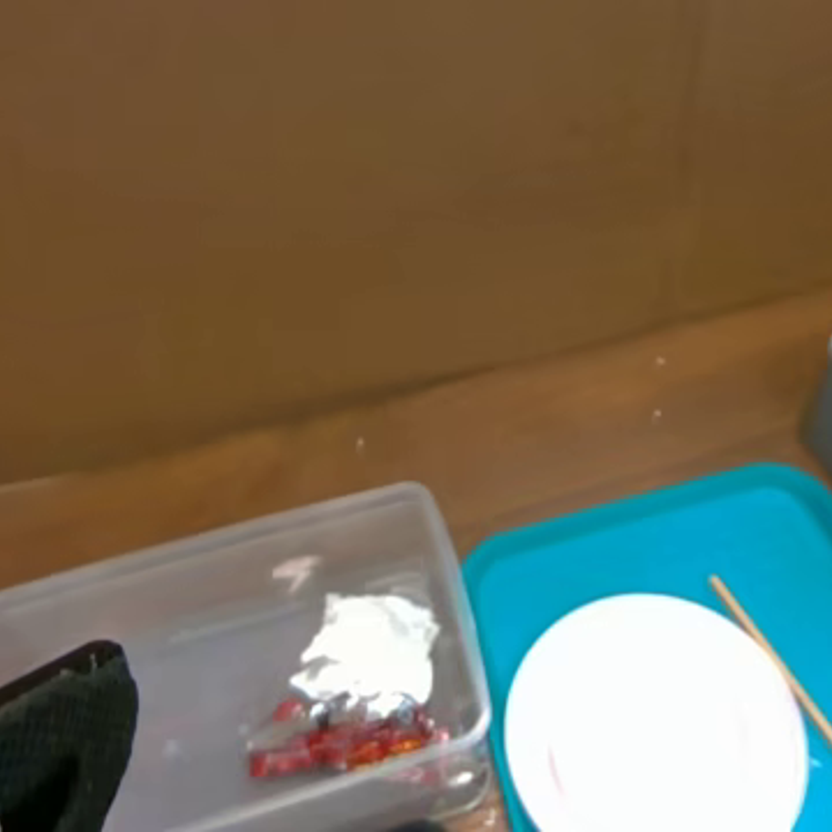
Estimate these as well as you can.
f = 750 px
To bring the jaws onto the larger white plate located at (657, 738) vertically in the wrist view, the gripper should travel three hundred twenty-eight millimetres down.
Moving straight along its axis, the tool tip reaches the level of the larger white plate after two hundred seventy-four millimetres.
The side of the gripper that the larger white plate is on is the right.
